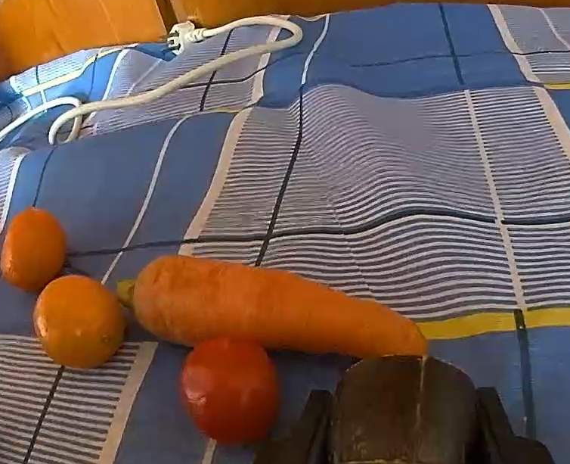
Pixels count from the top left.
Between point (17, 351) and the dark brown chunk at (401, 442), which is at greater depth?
point (17, 351)
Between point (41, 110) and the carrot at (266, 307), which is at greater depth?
point (41, 110)
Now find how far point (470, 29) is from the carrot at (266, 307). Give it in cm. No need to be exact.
26 cm
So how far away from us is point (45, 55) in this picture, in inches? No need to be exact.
18 in
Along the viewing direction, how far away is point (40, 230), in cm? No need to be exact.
20 cm
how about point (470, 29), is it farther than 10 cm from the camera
yes
